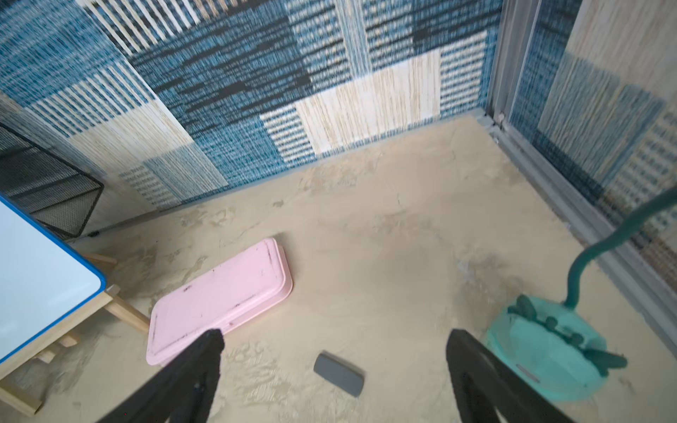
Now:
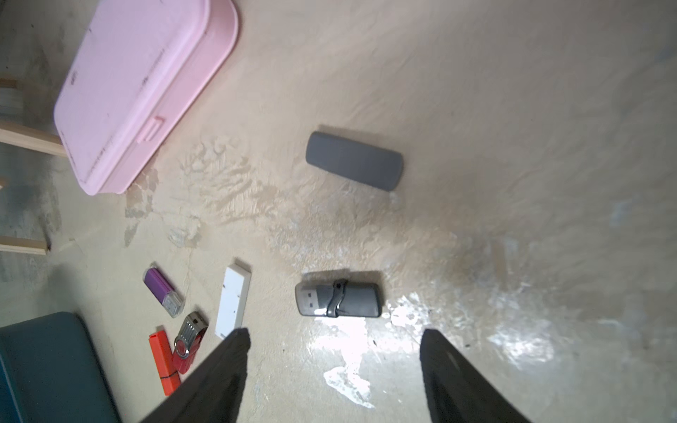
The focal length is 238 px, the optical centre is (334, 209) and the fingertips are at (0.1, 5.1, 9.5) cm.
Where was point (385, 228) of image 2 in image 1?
[352, 422]
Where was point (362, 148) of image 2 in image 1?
[343, 368]
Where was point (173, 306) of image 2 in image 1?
out of view
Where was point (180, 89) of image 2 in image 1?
[251, 312]
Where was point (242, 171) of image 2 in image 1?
[270, 368]
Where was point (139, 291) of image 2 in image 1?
out of view
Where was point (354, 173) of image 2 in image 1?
[338, 382]
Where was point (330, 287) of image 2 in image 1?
out of view
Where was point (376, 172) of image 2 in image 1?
[349, 384]
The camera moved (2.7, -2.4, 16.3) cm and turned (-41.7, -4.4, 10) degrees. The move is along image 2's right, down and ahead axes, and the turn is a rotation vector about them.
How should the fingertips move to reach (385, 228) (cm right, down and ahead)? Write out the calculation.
Match in image 1: (352, 422)
Lens distortion: small, but non-square pixels can throw off triangulation
Estimated depth ~ 13.1 cm
Right of the camera = (x - centre x) * depth / focal length = (385 - 334) * 13.1 / 238 = 2.8 cm
Down from the camera = (y - centre y) * depth / focal length = (228 - 209) * 13.1 / 238 = 1.0 cm
Offset = (right, down, depth) - fingertips = (2.8, 1.0, 13.1) - (0.1, 5.1, 9.5) = (2.7, -4.1, 3.6) cm
Between the fingers? no
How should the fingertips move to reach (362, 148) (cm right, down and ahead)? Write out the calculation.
Match in image 1: (343, 368)
Lens distortion: small, but non-square pixels can throw off triangulation
Estimated depth ~ 12.5 cm
Right of the camera ~ 1.5 cm
Down from the camera ~ -3.0 cm
Offset = (right, down, depth) - fingertips = (1.5, -3.0, 12.5) - (0.1, 5.1, 9.5) = (1.4, -8.1, 3.0) cm
Between the fingers? no
